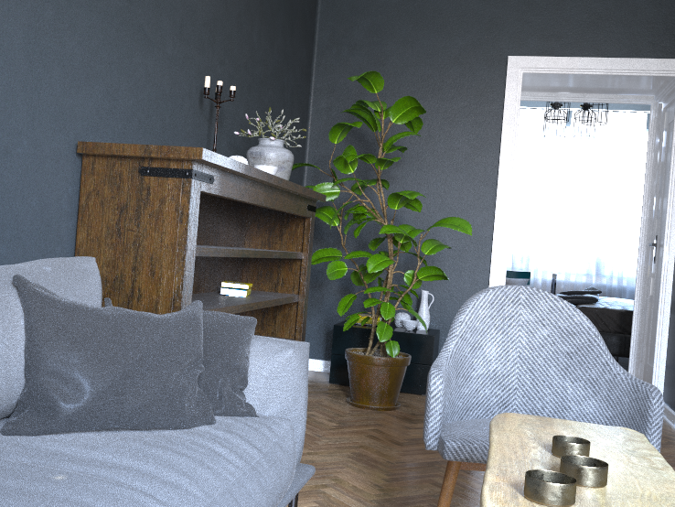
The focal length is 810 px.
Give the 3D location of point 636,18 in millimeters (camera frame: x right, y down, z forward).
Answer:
(1953, -1539, 5447)

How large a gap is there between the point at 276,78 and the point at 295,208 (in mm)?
1317

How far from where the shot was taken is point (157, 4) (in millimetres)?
3249

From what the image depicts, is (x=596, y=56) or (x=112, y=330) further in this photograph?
(x=596, y=56)

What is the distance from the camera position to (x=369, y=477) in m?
3.19

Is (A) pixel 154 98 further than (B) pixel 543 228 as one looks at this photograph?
No

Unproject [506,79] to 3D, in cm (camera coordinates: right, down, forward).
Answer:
(114, -119, 560)

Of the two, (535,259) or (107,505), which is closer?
(107,505)

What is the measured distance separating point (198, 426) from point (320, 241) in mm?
3910

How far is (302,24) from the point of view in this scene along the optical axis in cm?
549

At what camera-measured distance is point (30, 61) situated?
241 centimetres

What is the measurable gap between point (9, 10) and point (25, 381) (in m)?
1.14

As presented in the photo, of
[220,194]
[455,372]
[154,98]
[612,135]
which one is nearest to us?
[455,372]

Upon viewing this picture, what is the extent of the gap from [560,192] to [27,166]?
28.8 ft

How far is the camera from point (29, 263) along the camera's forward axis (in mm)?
2153

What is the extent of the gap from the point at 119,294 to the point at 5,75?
80 cm

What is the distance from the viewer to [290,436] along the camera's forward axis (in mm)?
2140

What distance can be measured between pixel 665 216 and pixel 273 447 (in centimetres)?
469

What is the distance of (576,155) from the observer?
987 cm

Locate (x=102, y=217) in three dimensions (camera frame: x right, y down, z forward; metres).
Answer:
(-0.79, -0.12, 2.70)

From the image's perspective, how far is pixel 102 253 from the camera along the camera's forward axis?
2.70 metres

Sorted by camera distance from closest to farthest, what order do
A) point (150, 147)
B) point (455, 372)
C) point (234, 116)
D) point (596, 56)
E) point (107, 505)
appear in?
1. point (107, 505)
2. point (455, 372)
3. point (150, 147)
4. point (234, 116)
5. point (596, 56)

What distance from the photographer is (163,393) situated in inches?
73.0
